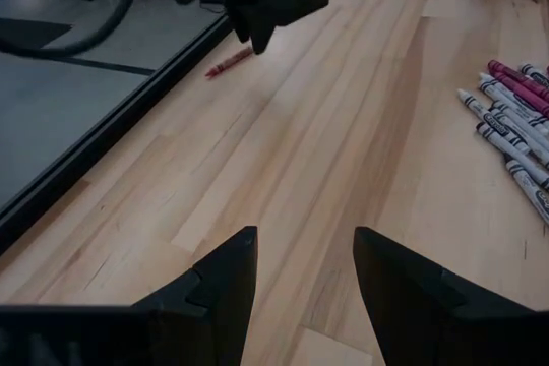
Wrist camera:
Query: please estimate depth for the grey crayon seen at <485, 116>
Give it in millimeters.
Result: Depth: 284mm.
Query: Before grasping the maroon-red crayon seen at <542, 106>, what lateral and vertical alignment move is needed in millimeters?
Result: Move the gripper 210mm right and 25mm up.
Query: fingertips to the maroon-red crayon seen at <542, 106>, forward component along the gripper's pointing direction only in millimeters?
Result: About 184mm along the axis.
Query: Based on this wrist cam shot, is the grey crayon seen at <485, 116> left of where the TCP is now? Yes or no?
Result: no
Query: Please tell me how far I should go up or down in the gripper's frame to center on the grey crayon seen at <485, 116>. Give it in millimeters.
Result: Around 15mm up, I think.
